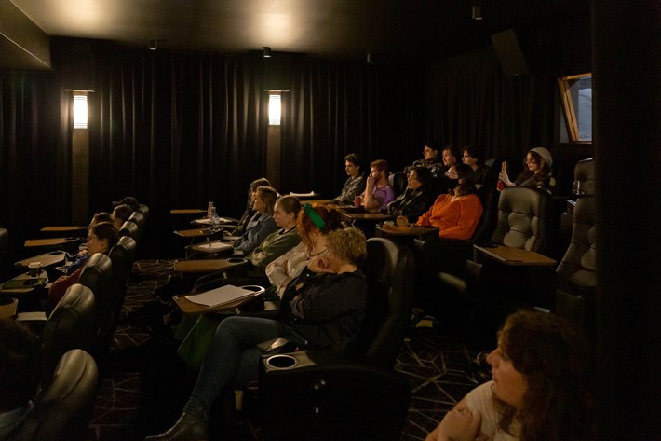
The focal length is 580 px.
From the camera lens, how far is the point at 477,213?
17.5ft

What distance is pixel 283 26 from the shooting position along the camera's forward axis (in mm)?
6863

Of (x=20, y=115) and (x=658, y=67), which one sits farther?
(x=20, y=115)

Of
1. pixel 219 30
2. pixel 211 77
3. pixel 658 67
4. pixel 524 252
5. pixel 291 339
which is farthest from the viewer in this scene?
pixel 211 77

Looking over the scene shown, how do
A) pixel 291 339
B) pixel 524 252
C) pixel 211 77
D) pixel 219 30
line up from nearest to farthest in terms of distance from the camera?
pixel 291 339 → pixel 524 252 → pixel 219 30 → pixel 211 77

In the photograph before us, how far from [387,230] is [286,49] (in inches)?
170

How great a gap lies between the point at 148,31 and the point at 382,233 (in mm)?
3967

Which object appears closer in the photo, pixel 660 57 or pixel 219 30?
pixel 660 57

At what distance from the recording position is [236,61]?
28.9ft

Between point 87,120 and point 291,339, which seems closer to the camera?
point 291,339

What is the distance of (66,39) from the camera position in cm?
770

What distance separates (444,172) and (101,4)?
450 cm

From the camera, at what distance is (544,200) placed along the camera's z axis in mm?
4219

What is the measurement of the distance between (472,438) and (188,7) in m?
5.51

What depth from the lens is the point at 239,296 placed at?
10.2 ft

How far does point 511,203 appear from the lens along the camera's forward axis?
455cm

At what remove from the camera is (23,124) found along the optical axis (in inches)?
310

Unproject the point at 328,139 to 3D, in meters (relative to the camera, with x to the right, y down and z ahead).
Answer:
(-0.04, -1.33, 9.47)

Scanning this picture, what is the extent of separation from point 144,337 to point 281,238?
1385 millimetres

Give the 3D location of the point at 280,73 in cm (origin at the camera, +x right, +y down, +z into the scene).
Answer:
(-74, -218, 852)

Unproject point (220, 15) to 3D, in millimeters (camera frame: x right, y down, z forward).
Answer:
(-1212, -2251, 6328)

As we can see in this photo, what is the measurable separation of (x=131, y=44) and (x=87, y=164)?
5.87ft

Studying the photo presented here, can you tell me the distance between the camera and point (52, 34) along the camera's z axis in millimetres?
7523
